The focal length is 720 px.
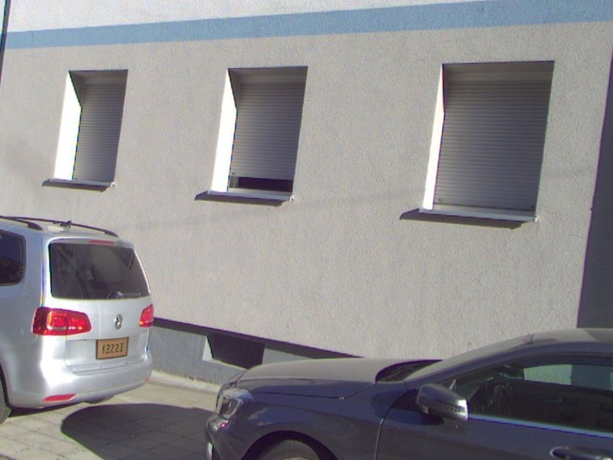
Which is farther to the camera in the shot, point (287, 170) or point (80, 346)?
point (287, 170)

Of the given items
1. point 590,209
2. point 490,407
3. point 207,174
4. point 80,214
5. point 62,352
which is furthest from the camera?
point 80,214

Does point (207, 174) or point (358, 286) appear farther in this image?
point (207, 174)

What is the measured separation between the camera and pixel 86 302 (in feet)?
17.6

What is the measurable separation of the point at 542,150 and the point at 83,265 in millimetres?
4674

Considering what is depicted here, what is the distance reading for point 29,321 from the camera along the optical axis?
5.13m

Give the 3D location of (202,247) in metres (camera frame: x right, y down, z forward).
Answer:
(-1.26, 0.20, 8.52)

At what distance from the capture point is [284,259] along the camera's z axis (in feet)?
26.7

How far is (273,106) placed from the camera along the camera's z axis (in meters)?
8.79

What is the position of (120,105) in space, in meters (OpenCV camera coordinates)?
(-2.57, -1.66, 9.68)

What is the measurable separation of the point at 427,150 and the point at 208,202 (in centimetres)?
259

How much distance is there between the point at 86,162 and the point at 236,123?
7.85 feet

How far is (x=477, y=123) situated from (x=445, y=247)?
1351mm

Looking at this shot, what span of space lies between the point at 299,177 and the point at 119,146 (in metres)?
2.63

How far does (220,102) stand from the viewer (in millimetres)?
8653

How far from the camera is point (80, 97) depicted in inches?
389

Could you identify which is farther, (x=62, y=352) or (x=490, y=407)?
(x=62, y=352)

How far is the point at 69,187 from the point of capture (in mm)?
9394

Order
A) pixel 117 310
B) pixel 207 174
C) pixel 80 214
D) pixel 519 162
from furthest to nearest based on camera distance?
pixel 80 214
pixel 207 174
pixel 519 162
pixel 117 310

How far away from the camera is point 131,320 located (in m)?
5.84

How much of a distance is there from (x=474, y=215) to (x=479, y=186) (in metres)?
0.52

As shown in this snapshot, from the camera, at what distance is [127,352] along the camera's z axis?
5.91 meters

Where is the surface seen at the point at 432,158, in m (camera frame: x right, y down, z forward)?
(1.25, -0.70, 7.69)
